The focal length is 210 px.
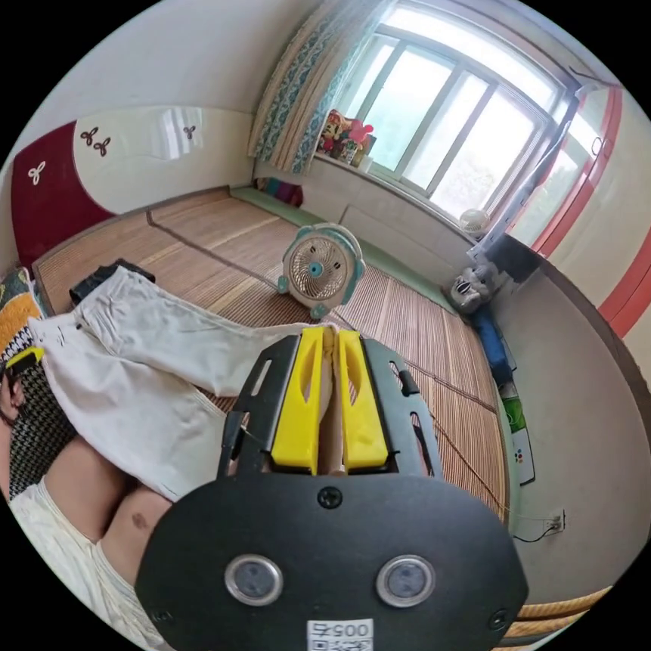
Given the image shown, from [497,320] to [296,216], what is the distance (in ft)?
6.505

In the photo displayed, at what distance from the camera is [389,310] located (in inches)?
46.66

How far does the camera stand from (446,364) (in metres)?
1.041

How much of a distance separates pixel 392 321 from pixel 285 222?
107.4cm

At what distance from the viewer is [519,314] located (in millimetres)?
1311

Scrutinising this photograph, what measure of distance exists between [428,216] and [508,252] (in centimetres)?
72.4

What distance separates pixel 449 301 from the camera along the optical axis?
1620 millimetres

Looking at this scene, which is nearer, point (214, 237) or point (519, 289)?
point (214, 237)

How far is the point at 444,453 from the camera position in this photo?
0.638 meters

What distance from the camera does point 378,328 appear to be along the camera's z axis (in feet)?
3.368

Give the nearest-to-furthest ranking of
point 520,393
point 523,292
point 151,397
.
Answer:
point 151,397
point 520,393
point 523,292

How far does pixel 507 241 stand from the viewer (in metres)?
1.131

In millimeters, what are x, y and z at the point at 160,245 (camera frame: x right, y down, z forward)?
(-853, -421, 870)

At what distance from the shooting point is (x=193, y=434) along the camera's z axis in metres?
0.432

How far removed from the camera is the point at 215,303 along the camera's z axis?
76.3cm

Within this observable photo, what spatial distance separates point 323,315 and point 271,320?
217 millimetres

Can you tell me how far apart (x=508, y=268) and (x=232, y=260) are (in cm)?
195.4

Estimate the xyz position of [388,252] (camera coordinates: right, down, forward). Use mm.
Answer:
(563, -671, 1822)

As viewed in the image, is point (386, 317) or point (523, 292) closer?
point (386, 317)

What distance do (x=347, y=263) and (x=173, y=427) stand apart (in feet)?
2.511

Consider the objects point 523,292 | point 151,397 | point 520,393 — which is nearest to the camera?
point 151,397

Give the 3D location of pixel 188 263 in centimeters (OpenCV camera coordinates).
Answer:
(-63.7, -29.3, 85.7)

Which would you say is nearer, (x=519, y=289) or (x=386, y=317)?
(x=386, y=317)
